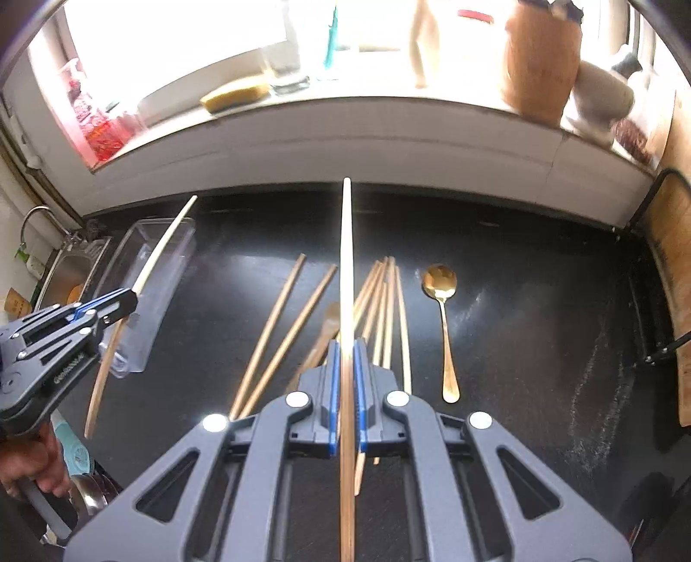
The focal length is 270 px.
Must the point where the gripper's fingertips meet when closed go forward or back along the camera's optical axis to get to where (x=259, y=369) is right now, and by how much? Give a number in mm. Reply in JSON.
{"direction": "forward", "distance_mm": 155}

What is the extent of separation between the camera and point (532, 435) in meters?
0.20

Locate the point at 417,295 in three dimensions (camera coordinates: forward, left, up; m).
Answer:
(0.309, -0.084, -0.014)

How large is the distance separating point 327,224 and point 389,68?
0.25 metres

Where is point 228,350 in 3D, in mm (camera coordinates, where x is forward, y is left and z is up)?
(300, 148, -84)

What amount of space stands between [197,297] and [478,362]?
0.38 m

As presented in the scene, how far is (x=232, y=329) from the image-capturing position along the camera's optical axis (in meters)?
0.32

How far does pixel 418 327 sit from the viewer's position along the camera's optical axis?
289 millimetres

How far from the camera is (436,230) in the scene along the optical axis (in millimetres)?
354

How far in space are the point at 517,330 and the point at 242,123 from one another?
44.1 cm

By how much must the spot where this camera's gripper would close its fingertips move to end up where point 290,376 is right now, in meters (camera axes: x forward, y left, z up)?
(0.148, 0.064, -0.066)

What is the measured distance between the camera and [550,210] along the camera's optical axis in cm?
30.4

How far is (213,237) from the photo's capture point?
1.328 feet

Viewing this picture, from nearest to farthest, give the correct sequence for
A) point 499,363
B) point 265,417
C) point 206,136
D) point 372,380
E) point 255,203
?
point 265,417 → point 372,380 → point 499,363 → point 206,136 → point 255,203

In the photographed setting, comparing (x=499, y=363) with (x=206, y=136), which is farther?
(x=206, y=136)

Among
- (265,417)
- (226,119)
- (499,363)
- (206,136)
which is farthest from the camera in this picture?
(206,136)

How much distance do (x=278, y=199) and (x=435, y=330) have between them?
0.30 meters

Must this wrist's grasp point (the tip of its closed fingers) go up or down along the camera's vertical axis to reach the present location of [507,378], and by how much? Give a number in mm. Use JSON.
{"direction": "down", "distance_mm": 69}

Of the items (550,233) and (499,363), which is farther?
(550,233)

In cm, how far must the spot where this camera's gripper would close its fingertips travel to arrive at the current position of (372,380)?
3.8

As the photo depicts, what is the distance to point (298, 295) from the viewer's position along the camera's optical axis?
12.91 inches

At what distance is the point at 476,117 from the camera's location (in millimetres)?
234

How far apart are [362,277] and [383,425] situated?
0.868ft

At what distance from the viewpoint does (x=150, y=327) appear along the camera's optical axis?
0.33 meters

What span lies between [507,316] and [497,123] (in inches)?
9.16

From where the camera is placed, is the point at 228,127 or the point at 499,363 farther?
the point at 228,127

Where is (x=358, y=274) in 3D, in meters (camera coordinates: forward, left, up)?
(0.333, -0.015, 0.012)
